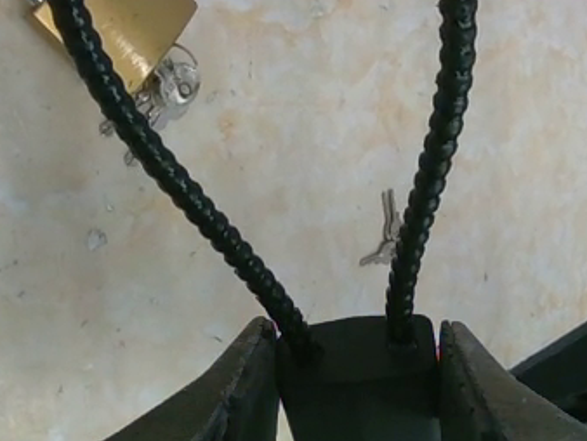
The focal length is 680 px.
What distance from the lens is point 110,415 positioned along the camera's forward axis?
0.29 meters

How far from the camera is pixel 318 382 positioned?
5.20 inches

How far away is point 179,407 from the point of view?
0.10m

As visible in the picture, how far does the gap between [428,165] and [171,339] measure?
0.22 metres

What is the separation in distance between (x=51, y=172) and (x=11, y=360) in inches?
2.82

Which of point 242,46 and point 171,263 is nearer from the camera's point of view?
point 171,263

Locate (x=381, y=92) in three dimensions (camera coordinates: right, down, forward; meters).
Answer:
(0.053, -0.076, 0.404)

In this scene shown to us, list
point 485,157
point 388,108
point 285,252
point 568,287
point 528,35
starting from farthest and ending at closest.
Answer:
point 568,287 → point 528,35 → point 485,157 → point 388,108 → point 285,252

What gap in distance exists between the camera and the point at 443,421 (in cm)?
12.4

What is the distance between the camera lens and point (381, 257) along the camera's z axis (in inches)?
16.22

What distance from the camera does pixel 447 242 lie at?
0.46m

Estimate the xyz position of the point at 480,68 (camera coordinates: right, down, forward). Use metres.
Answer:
(0.134, -0.109, 0.482)

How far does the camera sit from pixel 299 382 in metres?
0.13

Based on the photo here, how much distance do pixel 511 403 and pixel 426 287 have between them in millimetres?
360

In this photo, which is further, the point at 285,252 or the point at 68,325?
the point at 285,252

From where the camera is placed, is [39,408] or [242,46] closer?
[39,408]

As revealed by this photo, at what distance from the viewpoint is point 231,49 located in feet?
1.07

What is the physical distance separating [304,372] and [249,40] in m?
0.23

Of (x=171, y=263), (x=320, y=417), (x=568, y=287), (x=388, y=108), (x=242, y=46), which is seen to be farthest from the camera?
(x=568, y=287)

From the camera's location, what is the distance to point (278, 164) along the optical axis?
350mm

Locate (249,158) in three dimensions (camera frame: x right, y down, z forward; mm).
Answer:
(-21, -30, 335)

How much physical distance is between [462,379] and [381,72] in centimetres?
31.9
